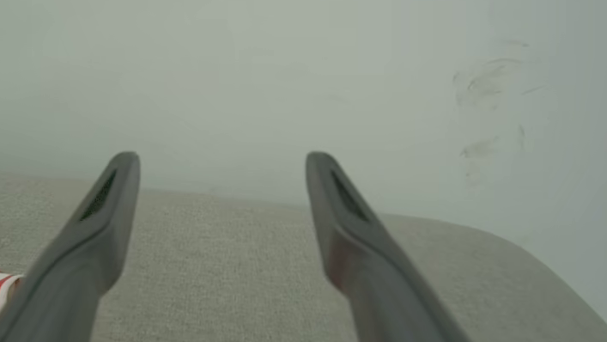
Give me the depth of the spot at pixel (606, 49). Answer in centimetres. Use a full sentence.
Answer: From the viewpoint of this photo, the spot at pixel (606, 49) is 58.4 centimetres away.
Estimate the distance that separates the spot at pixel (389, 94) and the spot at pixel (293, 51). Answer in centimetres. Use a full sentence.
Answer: Taking depth into account, the spot at pixel (389, 94) and the spot at pixel (293, 51) are 13.9 centimetres apart.
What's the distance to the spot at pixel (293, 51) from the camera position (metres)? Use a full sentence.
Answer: The spot at pixel (293, 51) is at a depth of 0.530 metres.
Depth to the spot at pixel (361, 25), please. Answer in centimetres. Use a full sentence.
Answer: In camera coordinates, the spot at pixel (361, 25) has a depth of 52.9 centimetres.
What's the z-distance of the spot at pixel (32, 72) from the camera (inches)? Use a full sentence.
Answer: From the lens, the spot at pixel (32, 72) is about 19.4 inches away.
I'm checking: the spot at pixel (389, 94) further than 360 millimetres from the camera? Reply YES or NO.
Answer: YES.
